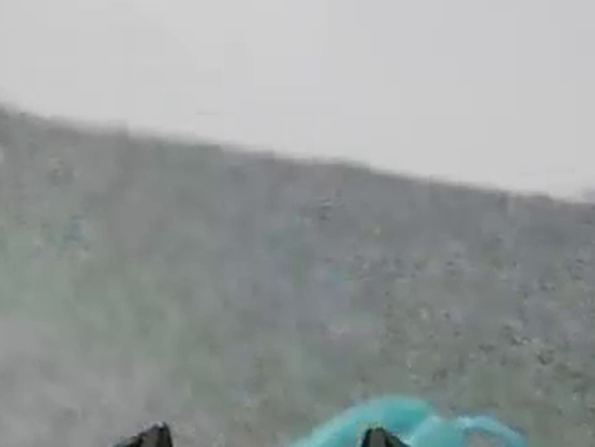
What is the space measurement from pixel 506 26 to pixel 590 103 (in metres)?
0.056

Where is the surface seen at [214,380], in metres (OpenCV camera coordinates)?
(-0.035, 0.067, 0.346)

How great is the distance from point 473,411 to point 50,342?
0.645 ft

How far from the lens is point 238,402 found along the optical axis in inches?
13.17

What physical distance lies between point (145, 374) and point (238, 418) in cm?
5.3

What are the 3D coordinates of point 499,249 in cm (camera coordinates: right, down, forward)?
(9.3, 1.2, 38.7)

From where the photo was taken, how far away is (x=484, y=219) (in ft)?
1.325

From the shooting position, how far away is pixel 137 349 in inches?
14.49

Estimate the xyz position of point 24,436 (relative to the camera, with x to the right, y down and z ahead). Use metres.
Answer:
(-0.117, 0.091, 0.341)

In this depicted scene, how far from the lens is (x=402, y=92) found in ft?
1.495

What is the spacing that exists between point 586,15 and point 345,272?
160mm

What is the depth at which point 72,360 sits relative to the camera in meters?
0.370

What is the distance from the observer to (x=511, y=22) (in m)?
0.413

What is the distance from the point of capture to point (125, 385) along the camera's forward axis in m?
0.352

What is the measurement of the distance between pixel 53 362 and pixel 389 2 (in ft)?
0.801

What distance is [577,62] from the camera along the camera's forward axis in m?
0.412

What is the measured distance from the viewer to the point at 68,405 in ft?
1.147
